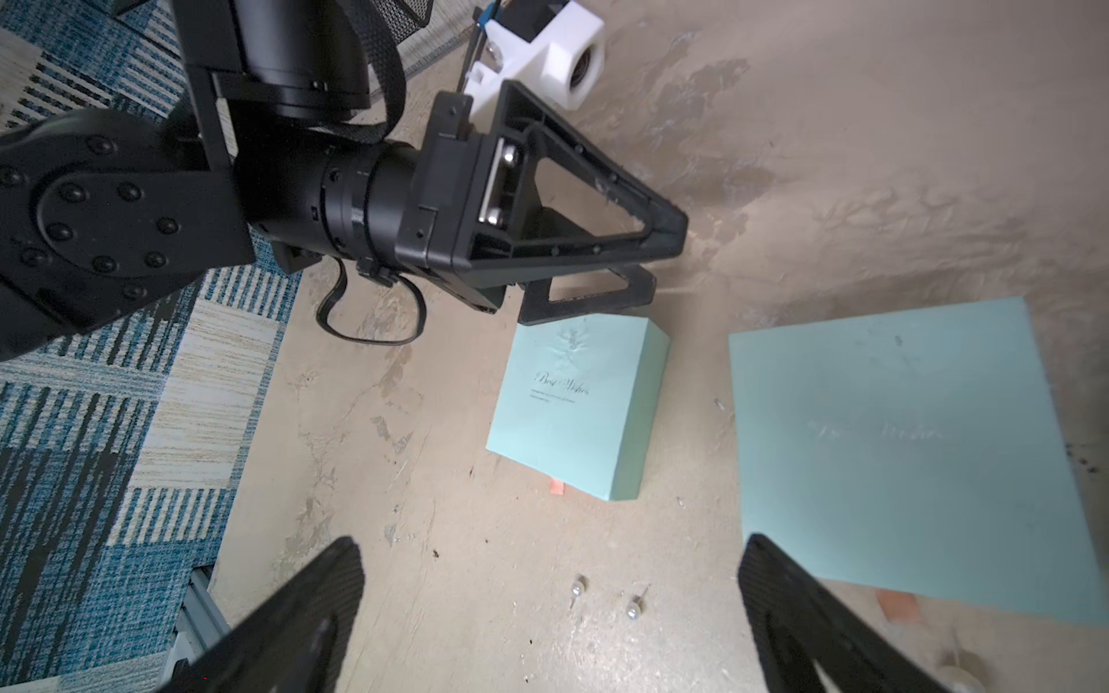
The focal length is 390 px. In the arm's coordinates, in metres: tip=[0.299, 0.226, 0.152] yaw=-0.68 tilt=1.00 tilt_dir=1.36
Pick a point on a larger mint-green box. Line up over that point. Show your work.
Larger mint-green box: at (911, 443)
Going straight down, the gripper lands at: (705, 540)
Offset right in the image ≈ 0.085 m
Offset up in the image ≈ 0.034 m
Image right, in the arm's axes = (cos(yaw), sin(yaw)) = (cos(-0.68), sin(-0.68)) = (0.778, -0.629)
Image up, in the arm's axes = (-sin(yaw), cos(yaw)) = (0.629, 0.778)
Move = offset right × image right + offset up × image up = 0.085 × (0.778, -0.629) + 0.034 × (0.629, 0.778) = (0.088, -0.027) m
New position = tip + move = (0.299, 0.226) + (0.088, -0.027) = (0.387, 0.199) m
Distance to move = √(0.088² + (-0.027)²) = 0.092 m
Lined up before moving (within 0.02 m)? 0.092 ≥ 0.02, so no
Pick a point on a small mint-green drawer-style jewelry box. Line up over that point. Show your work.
Small mint-green drawer-style jewelry box: at (579, 414)
Going straight down, the gripper lands at: (705, 540)
Offset right in the image ≈ -0.055 m
Offset up in the image ≈ 0.061 m
Image right, in the arm's axes = (cos(yaw), sin(yaw)) = (cos(-0.68), sin(-0.68)) = (0.778, -0.629)
Image up, in the arm's axes = (-sin(yaw), cos(yaw)) = (0.629, 0.778)
Move = offset right × image right + offset up × image up = -0.055 × (0.778, -0.629) + 0.061 × (0.629, 0.778) = (-0.004, 0.082) m
New position = tip + move = (0.299, 0.226) + (-0.004, 0.082) = (0.295, 0.308) m
Distance to move = √((-0.004)² + 0.082²) = 0.082 m
Lined up before moving (within 0.02 m)? 0.082 ≥ 0.02, so no
